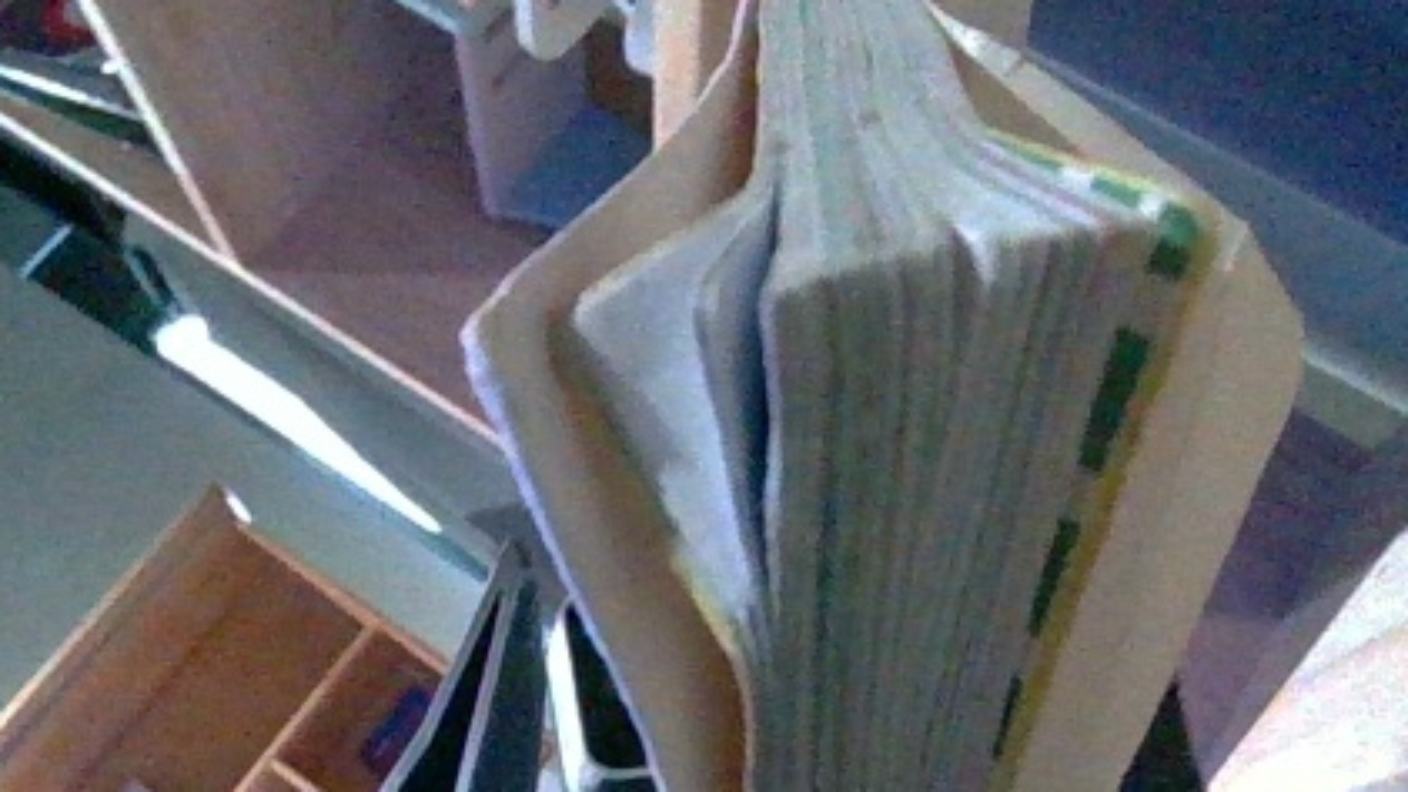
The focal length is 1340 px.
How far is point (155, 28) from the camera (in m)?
0.648
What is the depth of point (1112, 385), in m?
0.062
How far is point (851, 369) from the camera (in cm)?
6.0
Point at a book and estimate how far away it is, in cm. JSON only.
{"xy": [891, 402], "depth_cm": 6.1}
